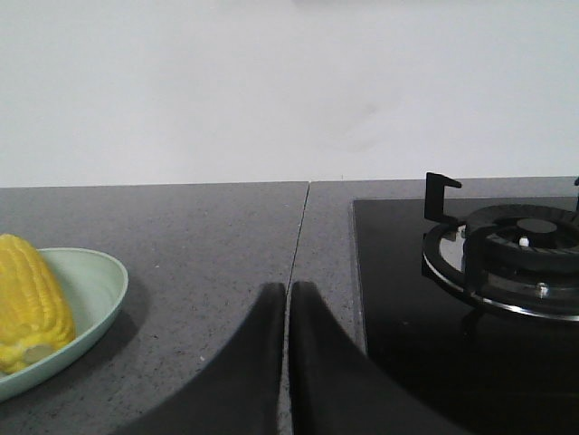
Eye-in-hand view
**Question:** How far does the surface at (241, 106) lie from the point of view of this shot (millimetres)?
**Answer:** Somewhere near 646 millimetres.

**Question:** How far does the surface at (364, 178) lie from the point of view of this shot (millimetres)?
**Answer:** Somewhere near 663 millimetres.

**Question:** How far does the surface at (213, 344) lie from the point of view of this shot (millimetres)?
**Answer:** Somewhere near 317 millimetres.

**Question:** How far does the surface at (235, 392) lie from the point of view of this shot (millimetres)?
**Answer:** Somewhere near 68 millimetres.

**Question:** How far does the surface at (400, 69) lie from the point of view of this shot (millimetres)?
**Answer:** Somewhere near 608 millimetres.

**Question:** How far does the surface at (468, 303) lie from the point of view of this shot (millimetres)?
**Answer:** Somewhere near 331 millimetres.

